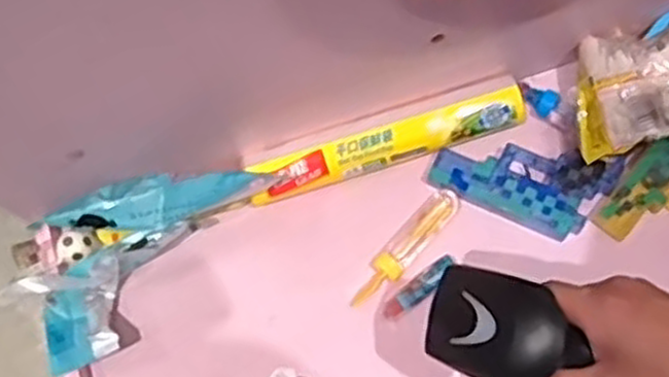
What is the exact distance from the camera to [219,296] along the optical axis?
721mm

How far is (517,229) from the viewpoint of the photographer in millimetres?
699

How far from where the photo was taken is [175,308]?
28.12 inches

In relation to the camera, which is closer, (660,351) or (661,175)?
(660,351)

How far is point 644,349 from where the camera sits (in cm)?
45.9

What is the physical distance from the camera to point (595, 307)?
476 mm

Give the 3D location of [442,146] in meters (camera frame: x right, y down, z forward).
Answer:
(0.096, -0.037, 0.703)

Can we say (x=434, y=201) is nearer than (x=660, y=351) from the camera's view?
No

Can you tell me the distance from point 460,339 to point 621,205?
10.06 inches

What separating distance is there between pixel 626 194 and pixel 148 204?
1.332 feet

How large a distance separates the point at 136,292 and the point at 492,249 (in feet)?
1.029

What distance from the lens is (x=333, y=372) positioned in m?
0.692

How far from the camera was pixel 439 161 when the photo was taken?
0.713 meters

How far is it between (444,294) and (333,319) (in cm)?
19.3

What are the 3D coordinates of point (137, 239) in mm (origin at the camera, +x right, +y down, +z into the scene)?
(-161, 42, 676)

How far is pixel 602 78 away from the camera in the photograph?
0.667 meters

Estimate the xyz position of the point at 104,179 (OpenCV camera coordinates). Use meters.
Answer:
(-0.185, -0.007, 0.667)

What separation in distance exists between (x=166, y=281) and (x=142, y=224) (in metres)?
0.069

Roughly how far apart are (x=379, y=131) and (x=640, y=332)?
0.303 m

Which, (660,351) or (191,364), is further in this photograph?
(191,364)

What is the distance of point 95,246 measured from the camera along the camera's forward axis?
712 millimetres
